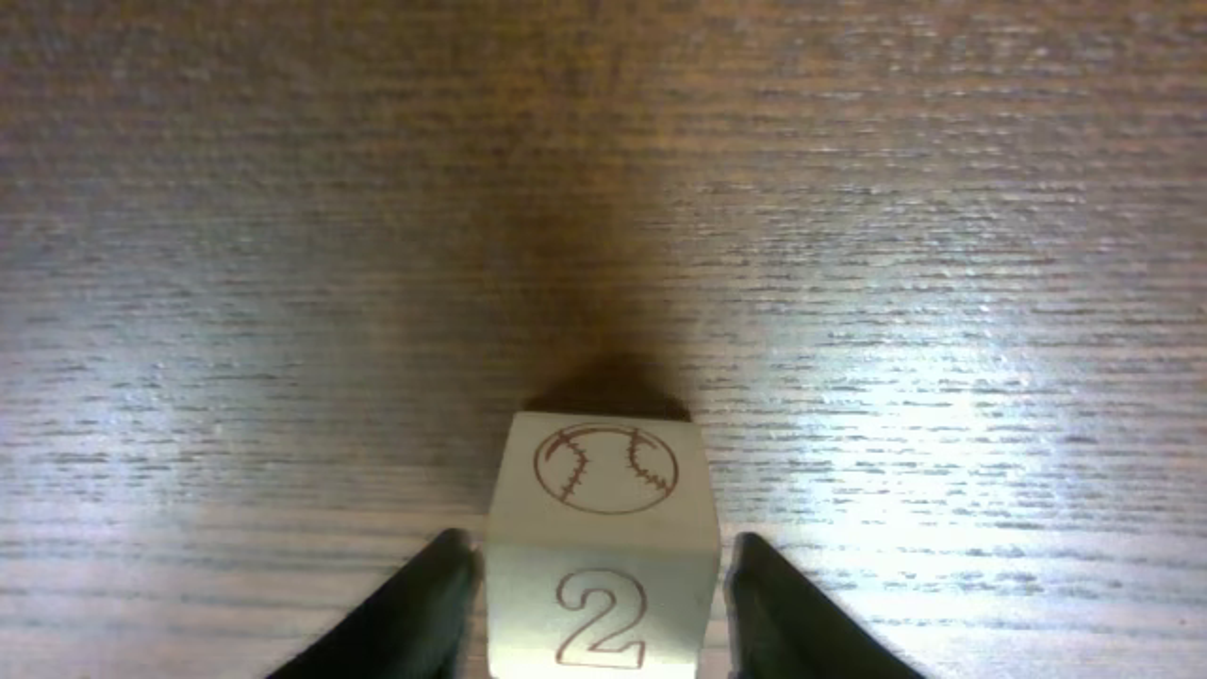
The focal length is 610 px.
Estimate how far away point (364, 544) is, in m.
0.118
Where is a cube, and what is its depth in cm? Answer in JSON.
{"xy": [600, 527], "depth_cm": 7.9}
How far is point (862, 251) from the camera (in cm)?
8.9
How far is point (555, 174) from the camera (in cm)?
8.5
